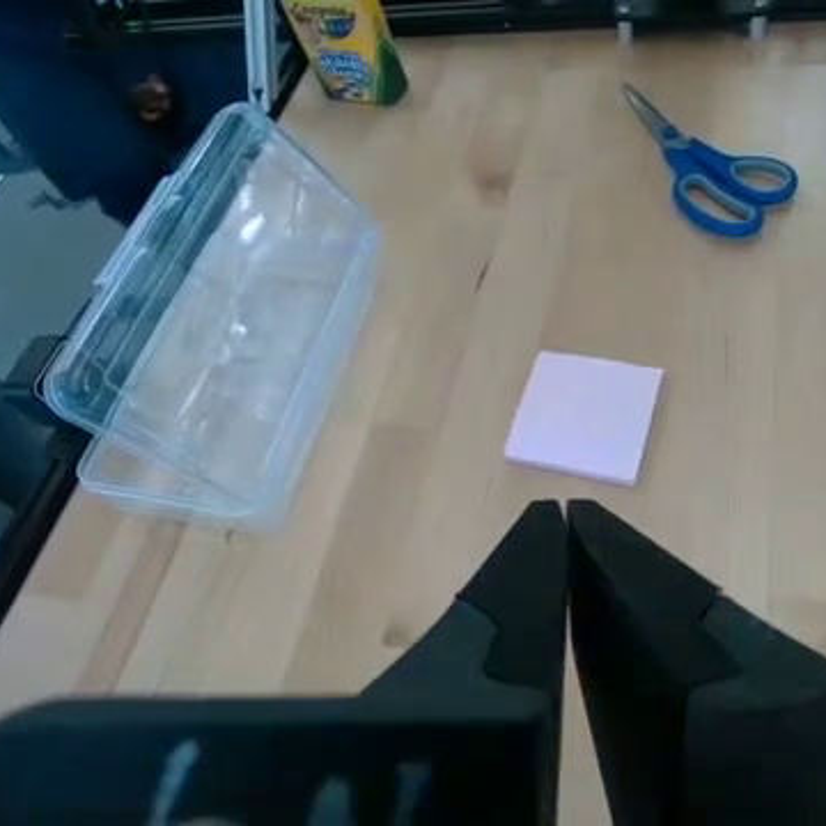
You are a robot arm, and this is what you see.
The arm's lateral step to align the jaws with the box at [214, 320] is 0.169 m to the left.
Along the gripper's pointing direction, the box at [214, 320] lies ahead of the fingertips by 0.307 m.
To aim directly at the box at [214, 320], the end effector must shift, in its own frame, down.
